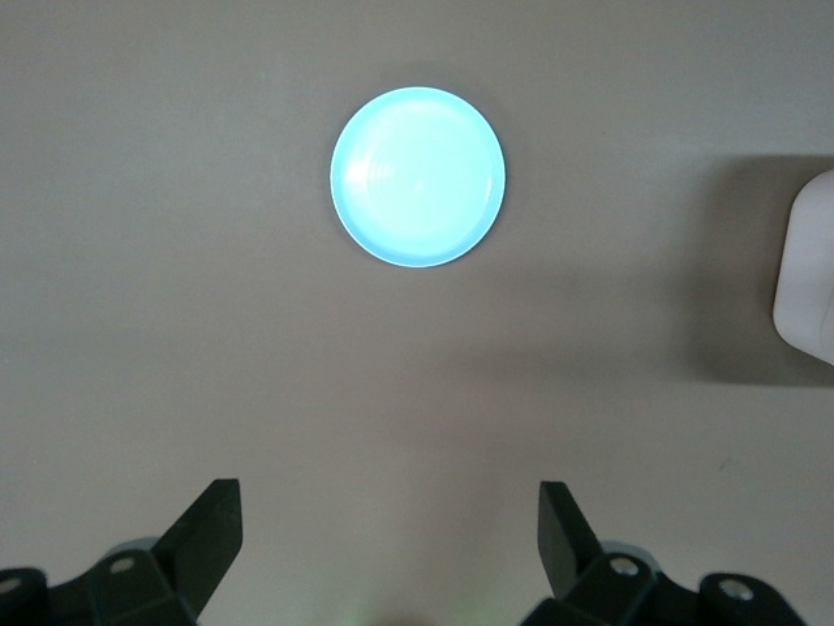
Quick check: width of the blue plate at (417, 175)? 18.6 cm
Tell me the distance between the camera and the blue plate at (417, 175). 54.6 cm
